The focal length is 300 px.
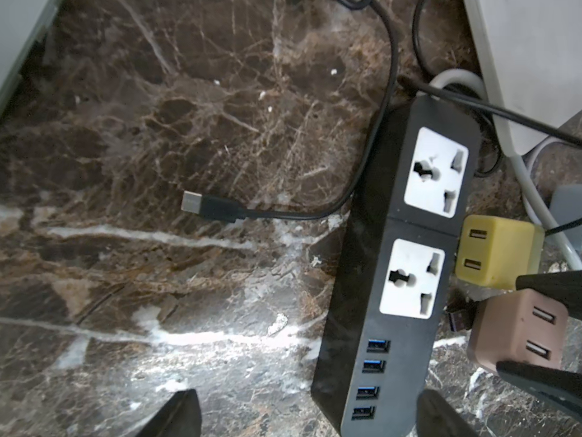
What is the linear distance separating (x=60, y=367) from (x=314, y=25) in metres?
0.176

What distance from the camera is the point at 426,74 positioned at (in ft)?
0.570

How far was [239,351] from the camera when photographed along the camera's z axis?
0.147 m

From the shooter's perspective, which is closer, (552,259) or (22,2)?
(22,2)

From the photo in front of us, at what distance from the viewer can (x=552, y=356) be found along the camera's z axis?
153 millimetres

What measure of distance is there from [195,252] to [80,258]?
0.139 ft

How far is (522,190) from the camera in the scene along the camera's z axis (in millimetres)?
203

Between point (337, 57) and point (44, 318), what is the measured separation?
0.542 ft

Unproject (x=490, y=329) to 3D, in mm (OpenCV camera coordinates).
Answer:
(119, 62, 173)

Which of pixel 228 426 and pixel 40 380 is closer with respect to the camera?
pixel 40 380

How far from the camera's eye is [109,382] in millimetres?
127

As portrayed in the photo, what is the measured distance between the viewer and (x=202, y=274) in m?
0.138

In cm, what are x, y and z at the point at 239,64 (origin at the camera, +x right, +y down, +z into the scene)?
(-2.2, -6.3, 13.8)

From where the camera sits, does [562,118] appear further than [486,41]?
Yes

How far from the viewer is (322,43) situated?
151 millimetres

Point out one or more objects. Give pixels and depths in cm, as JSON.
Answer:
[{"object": "black power strip", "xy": [402, 376], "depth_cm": 14.5}, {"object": "marble table", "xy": [156, 152], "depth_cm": 12.8}]

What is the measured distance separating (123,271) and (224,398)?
0.244ft

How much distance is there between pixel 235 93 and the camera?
0.138 metres
